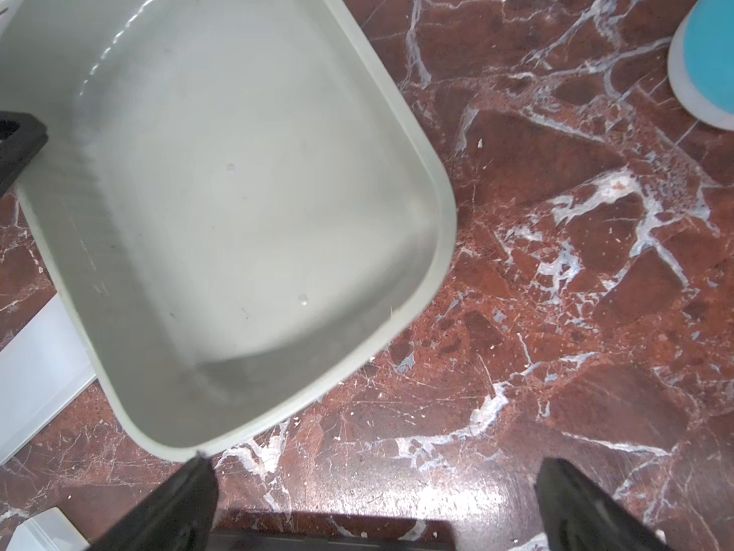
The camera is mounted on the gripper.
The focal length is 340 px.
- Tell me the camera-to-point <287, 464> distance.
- Around 26.3 cm.
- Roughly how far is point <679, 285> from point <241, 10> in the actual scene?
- 36.3 cm
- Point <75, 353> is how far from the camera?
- Roughly 31.1 cm.
